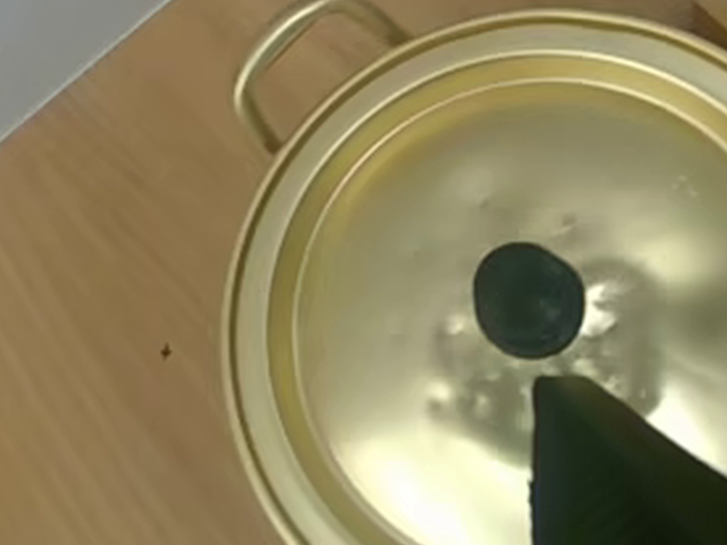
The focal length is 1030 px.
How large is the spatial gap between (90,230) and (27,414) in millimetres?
72

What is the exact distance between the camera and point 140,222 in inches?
15.23

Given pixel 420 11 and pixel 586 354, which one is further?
pixel 420 11

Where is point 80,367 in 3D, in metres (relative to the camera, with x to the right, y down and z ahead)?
(-0.104, 0.034, 0.381)

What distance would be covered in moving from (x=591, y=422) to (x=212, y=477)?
274mm

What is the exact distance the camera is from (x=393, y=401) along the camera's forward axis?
275mm

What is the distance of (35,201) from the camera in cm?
40.1

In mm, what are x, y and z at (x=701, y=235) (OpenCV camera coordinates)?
(86, -10, 263)

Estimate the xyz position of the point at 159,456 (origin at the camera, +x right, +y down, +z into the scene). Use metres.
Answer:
(-0.071, 0.064, 0.365)

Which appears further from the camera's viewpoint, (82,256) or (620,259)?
(82,256)

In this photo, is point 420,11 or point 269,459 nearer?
point 269,459

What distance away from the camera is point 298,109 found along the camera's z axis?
38.0 centimetres

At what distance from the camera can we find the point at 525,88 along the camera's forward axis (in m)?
0.29

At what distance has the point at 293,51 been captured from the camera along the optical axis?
15.16 inches

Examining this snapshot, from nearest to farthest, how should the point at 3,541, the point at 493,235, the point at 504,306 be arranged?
the point at 504,306 → the point at 493,235 → the point at 3,541

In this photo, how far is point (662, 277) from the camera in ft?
0.86

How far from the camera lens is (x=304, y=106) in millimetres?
380

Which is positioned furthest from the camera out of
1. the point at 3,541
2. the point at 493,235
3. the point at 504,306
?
the point at 3,541

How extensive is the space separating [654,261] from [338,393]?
90 mm

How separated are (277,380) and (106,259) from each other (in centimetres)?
12.9

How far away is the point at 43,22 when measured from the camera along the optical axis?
0.37m

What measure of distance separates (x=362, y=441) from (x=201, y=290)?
0.12 m

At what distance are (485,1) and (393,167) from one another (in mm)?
109
